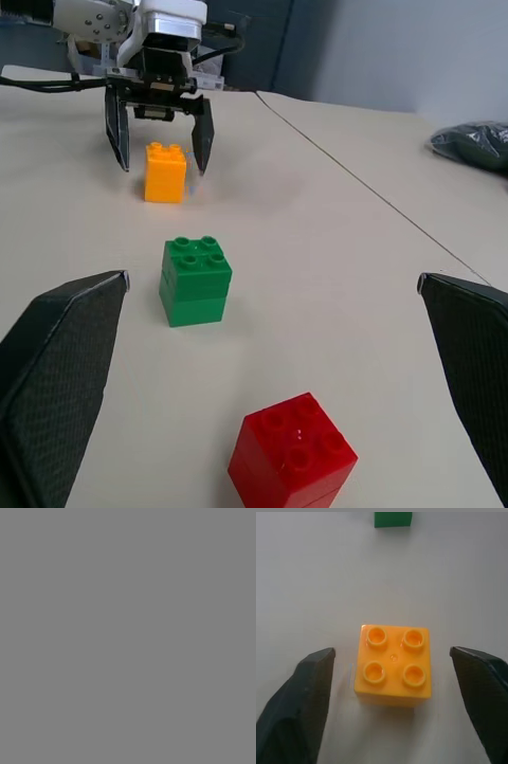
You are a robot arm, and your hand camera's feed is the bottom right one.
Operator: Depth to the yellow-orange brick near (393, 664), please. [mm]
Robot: 90
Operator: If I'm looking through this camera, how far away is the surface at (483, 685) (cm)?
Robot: 7.6
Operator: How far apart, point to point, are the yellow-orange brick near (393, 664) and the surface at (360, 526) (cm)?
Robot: 13.9
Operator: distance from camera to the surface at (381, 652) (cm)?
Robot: 9.3
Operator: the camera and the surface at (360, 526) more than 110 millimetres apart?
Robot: Yes
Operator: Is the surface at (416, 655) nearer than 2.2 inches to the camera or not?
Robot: No
